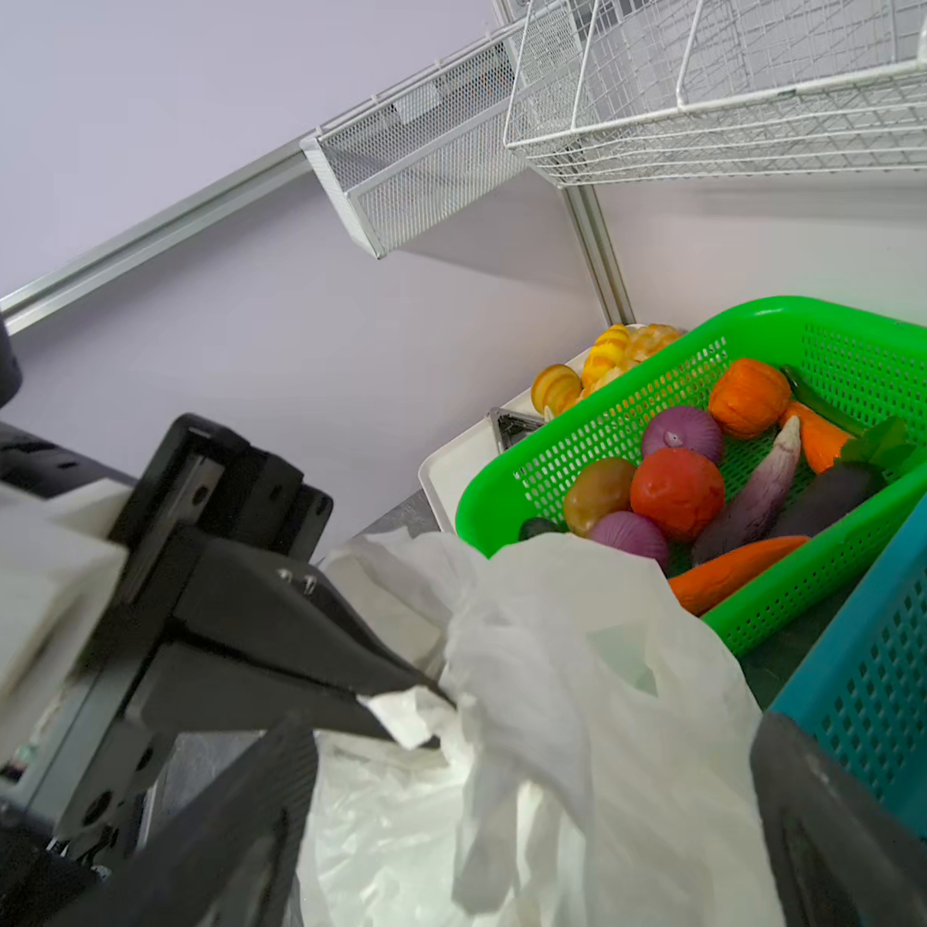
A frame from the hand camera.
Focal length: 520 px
[request] in the photo, which way should the gripper shift sideways to get in line with the white plastic bag seen at (x=578, y=809)?
[reply] Right.
[request] Down or up — which way should the gripper shift in the frame to retreat from the white plastic bag seen at (x=578, y=809)?
[reply] Up.
